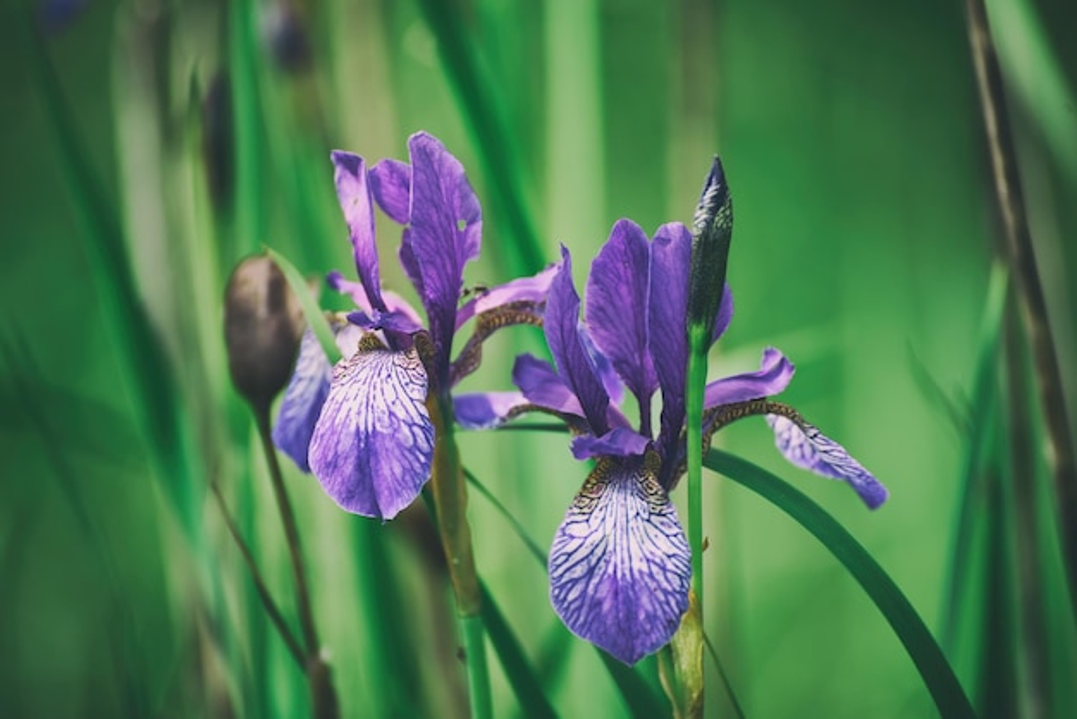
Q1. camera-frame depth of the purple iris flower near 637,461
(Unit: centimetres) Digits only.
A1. 27.5

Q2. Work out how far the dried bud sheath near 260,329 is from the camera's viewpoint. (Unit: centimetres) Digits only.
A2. 31.5

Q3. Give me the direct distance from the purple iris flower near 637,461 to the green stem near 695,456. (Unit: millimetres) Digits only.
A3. 26

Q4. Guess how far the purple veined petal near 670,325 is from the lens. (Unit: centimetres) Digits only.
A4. 27.7

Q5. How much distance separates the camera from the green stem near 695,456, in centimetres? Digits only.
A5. 24.9

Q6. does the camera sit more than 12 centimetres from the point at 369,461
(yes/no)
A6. yes

